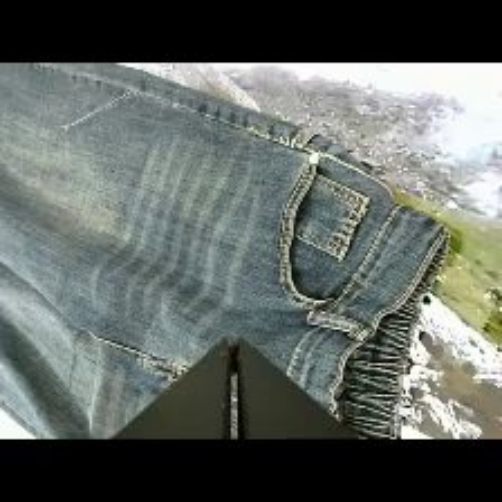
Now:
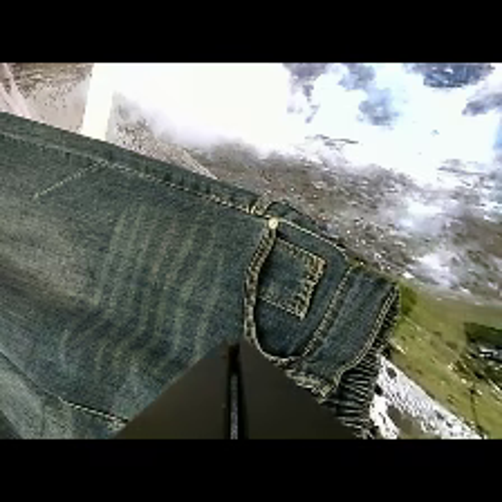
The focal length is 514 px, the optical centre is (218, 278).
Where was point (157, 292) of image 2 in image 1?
[190, 229]
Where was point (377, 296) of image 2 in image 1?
[424, 238]
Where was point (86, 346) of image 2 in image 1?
[117, 282]
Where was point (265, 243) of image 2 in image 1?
[304, 179]
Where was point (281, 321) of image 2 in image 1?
[318, 262]
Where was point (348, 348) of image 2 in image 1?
[389, 292]
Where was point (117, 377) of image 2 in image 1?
[148, 314]
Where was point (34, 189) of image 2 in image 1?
[65, 120]
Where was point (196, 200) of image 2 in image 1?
[232, 133]
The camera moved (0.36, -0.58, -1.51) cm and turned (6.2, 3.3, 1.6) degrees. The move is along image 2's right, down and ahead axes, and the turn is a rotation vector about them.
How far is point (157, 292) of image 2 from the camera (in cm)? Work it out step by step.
Match in image 1: (190, 229)
Lens distortion: small
With the camera's turn undone = (190, 229) rotated by (-6.2, -3.3, -1.6) degrees = (160, 286)
Disparity in y = 286 - 292 = -6 px, too small to triangulate
Depth: about 47.4 cm
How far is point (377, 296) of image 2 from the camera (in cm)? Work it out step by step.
Match in image 1: (424, 238)
Lens distortion: small
With the camera's turn undone = (424, 238) rotated by (-6.2, -3.3, -1.6) degrees = (389, 289)
Disparity in x = 389 - 377 = 12 px
Pixels from centre = 389 - 218 = 171 px
Depth = (focal length * move right - pixels from centre * move ahead) / disparity = (514 * 0.36 - 171 * (-1.51)) / 12 = (185.04 - (-258.21)) / 12 = 443.25 / 12 = 36.9 cm
